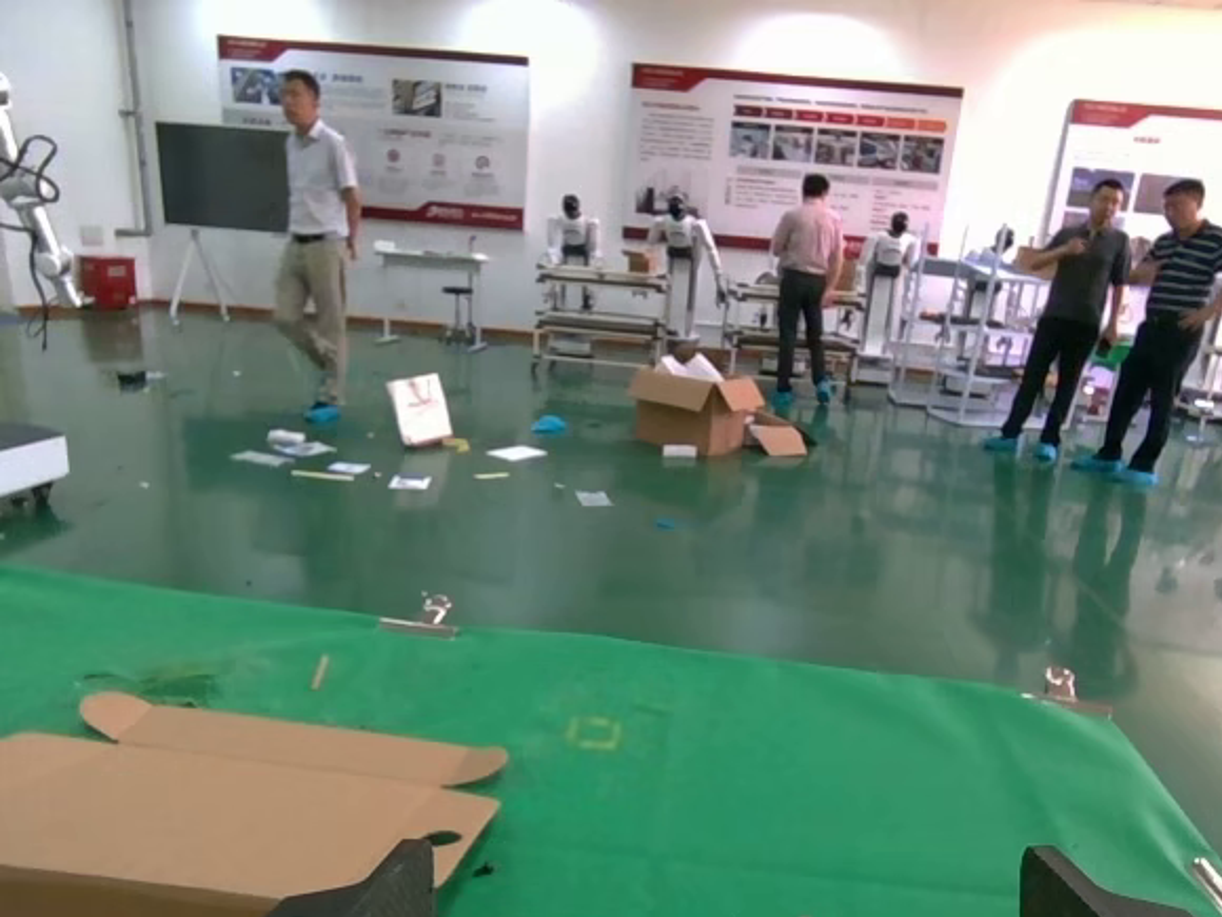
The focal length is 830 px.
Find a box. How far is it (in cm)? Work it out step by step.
Pixel: (681, 410)
Endpoints: (638, 408), (747, 417)
Apparent size = √((747 − 638)² + (417 − 408)²) = 109 px
True size ≈ 59.7 cm
Depth = focal length × true size / apparent size = 830 × 59.7 / 109 = 454.6 cm
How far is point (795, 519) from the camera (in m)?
3.496
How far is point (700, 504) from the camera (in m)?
3.677
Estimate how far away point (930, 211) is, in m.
5.583
